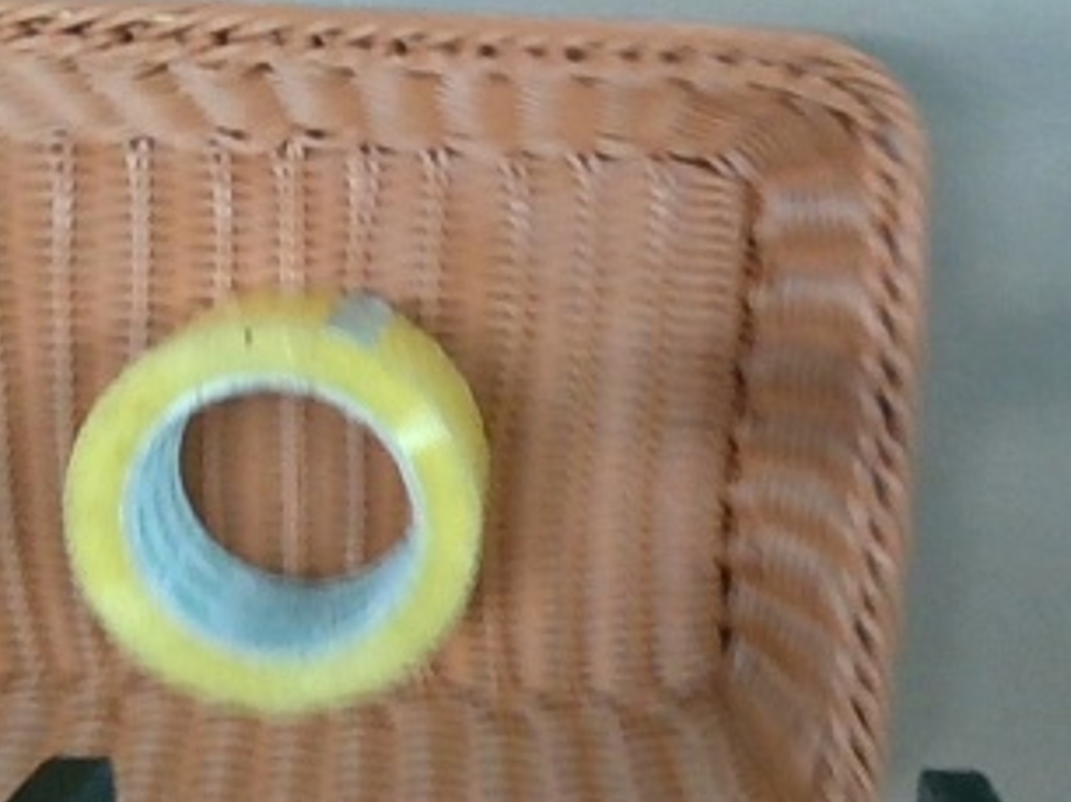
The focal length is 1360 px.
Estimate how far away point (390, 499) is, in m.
0.42
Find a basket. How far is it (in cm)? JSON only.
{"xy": [827, 348], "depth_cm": 37.8}
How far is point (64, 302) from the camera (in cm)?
40.0
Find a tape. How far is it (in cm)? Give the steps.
Position in the image: (271, 670)
Edge pixels: (64, 506), (484, 506)
Span in pixels = 484 − 64 = 420 px
Physical span ≈ 11.3 cm
Distance from the camera = focal length × physical span ÷ span in pixels = 1360 × 11.3 ÷ 420 = 36.6 cm
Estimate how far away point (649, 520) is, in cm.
42.5
